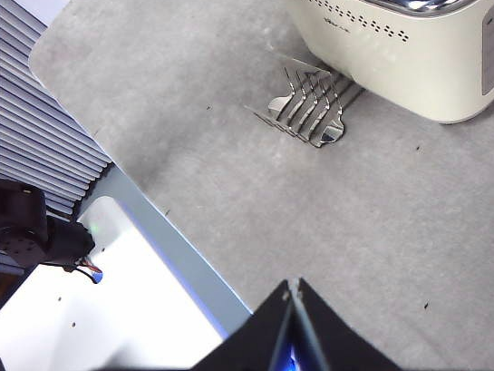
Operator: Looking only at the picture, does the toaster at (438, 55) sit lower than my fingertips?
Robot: No.
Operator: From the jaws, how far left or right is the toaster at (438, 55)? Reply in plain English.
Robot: 11.2 cm right to line up with the toaster at (438, 55).
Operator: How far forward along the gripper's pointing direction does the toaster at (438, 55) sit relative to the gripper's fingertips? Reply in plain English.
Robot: Something like 23.7 cm.
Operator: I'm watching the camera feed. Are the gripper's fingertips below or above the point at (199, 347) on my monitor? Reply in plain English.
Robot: In the frame, the gripper's fingertips are above the point at (199, 347).
